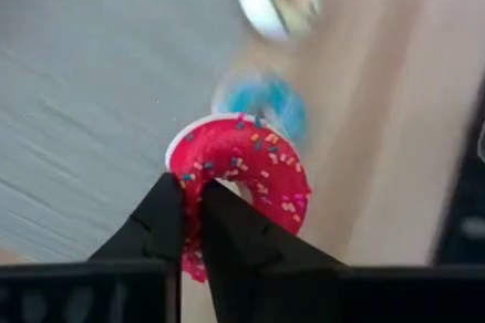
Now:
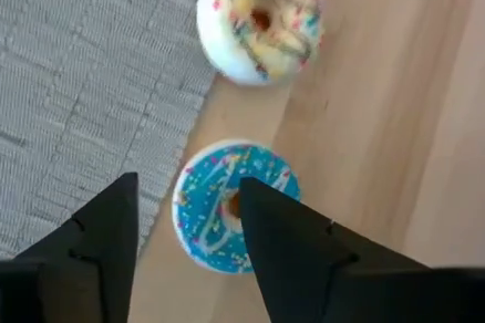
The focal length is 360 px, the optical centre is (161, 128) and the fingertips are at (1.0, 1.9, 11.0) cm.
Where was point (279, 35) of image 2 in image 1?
[296, 0]
